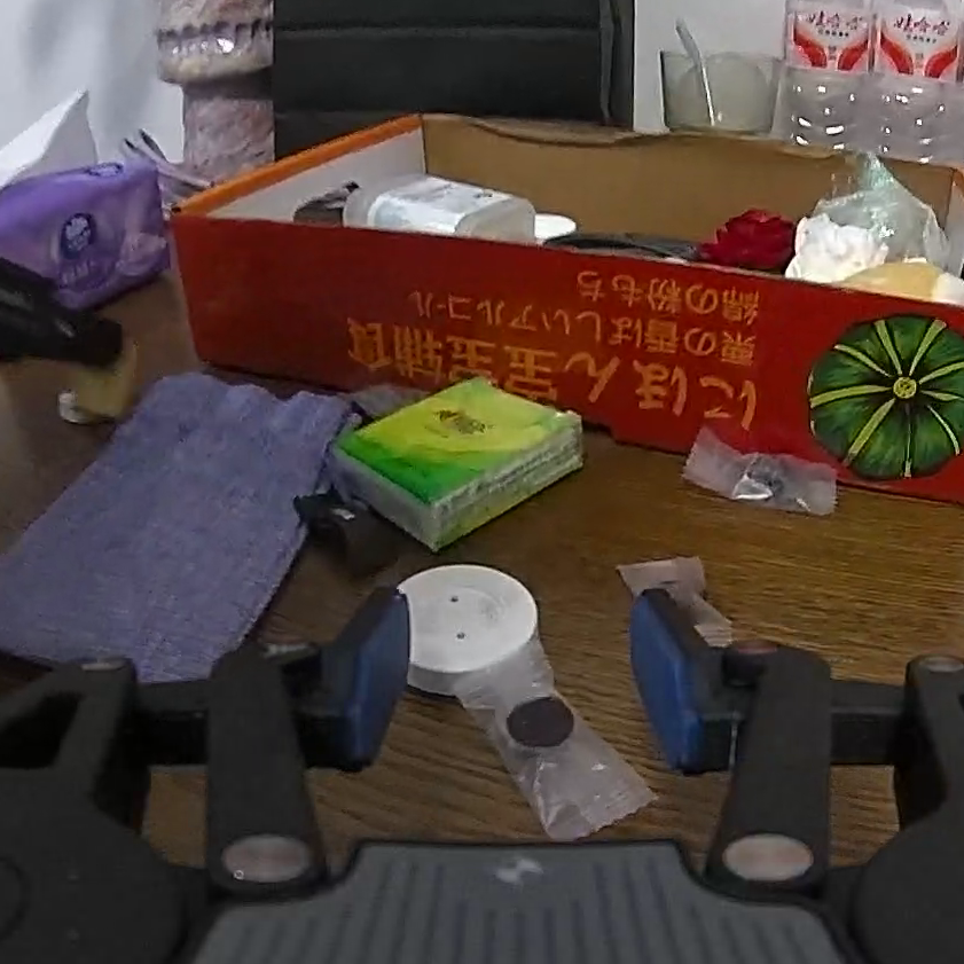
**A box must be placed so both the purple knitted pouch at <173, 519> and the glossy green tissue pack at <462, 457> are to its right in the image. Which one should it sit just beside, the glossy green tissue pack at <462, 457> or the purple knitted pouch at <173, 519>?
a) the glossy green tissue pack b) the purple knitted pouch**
b) the purple knitted pouch

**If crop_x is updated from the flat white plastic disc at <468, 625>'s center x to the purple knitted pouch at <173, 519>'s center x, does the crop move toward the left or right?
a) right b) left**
b) left

